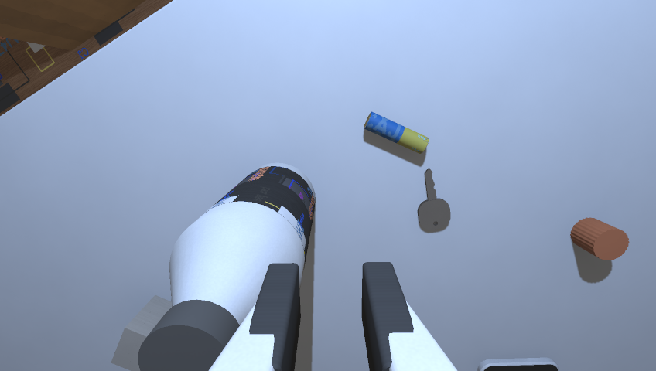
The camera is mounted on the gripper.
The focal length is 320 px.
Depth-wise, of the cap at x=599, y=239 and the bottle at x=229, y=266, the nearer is the bottle.
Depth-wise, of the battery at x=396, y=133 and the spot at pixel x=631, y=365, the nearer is the battery at x=396, y=133.
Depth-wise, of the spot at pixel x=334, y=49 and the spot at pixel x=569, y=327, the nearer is the spot at pixel x=334, y=49.
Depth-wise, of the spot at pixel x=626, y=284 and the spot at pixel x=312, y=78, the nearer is the spot at pixel x=312, y=78.
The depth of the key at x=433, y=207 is 27cm.
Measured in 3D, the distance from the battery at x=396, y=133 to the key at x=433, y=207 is 7cm.
